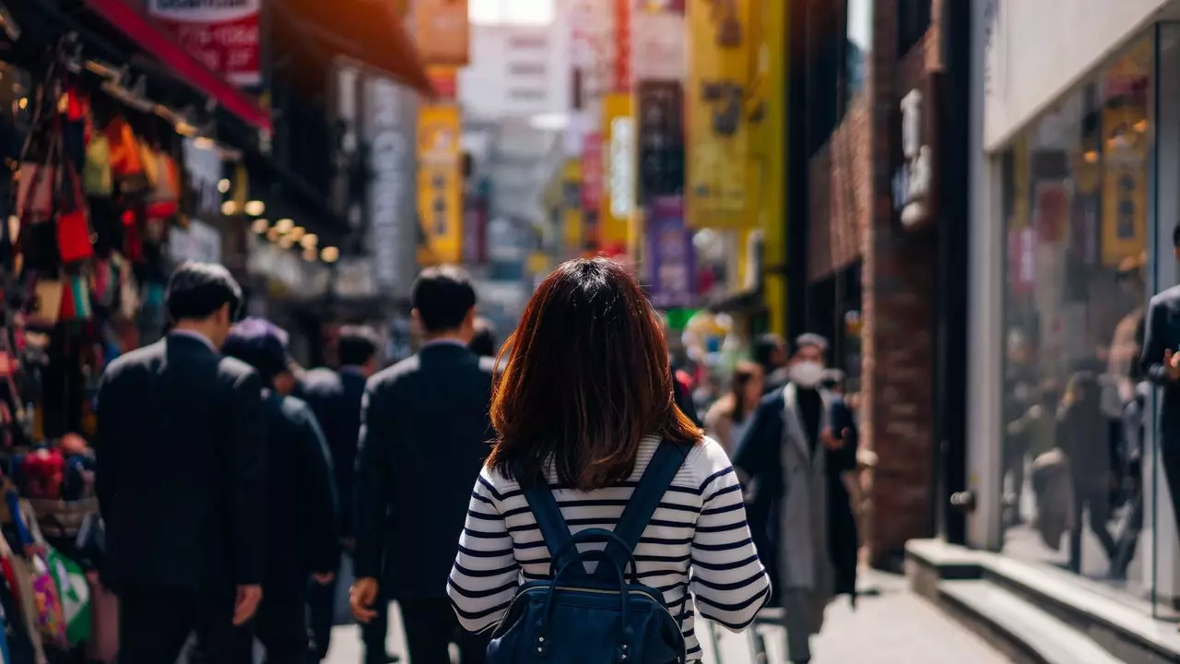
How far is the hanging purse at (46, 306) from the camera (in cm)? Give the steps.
Endpoints: (49, 279), (42, 327)
Real span ≈ 25.6 cm
Span in the image = √((49 − 42)² + (327 − 279)²) = 49 px
Focal length ≈ 1430 px
Distance from the camera = focal length × real span / span in the image = 1430 × 25.6 / 49 = 747.1 cm
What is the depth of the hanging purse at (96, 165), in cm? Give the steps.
Endpoints: (96, 133), (98, 195)
Real span ≈ 36.7 cm
Span in the image = √((98 − 96)² + (195 − 133)²) = 62 px
Distance from the camera = focal length × real span / span in the image = 1430 × 36.7 / 62 = 846.5 cm
